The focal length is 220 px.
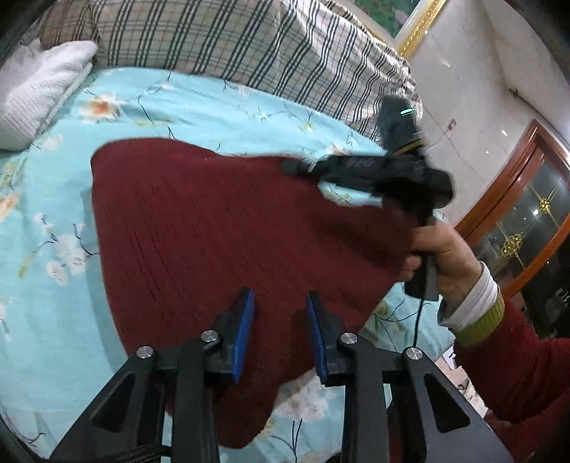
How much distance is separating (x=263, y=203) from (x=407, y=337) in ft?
0.877

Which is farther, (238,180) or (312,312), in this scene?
(238,180)

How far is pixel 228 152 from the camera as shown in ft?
1.100

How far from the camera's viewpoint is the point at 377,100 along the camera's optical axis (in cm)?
65.9

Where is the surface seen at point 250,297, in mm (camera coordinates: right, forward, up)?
(-14, 102, -28)

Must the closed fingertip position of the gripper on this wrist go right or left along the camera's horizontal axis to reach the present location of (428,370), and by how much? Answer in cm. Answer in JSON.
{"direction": "right", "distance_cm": 4.9}

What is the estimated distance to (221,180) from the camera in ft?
0.531

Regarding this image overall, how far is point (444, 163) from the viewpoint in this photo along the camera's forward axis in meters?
1.382

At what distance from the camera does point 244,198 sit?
159 millimetres

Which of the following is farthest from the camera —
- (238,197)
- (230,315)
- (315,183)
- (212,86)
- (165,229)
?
(212,86)

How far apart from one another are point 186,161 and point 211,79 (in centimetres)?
41.9

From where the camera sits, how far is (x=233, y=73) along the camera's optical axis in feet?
1.412

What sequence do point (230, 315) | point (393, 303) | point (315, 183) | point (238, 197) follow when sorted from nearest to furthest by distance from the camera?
1. point (230, 315)
2. point (238, 197)
3. point (315, 183)
4. point (393, 303)

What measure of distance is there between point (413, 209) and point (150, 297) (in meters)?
0.208

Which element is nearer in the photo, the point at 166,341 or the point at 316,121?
the point at 166,341

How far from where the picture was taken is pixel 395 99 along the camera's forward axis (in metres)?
0.166

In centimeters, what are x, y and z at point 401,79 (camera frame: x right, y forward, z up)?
(50.6, 63.2, 66.8)

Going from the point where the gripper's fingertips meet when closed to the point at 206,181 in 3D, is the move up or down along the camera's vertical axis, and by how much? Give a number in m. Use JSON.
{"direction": "up", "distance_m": 0.078}

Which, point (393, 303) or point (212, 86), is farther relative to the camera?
point (212, 86)

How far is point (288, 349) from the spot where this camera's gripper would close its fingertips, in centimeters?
3.4

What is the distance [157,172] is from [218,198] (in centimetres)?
5.1

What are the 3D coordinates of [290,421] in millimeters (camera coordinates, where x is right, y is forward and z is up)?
(8, 131, -147)

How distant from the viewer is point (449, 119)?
41.60 inches

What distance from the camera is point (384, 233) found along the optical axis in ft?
0.533

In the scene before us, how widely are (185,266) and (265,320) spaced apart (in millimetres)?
51

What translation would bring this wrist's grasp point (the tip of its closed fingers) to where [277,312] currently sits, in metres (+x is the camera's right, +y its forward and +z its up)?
(-0.001, -0.014, -0.006)

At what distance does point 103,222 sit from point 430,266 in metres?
0.271
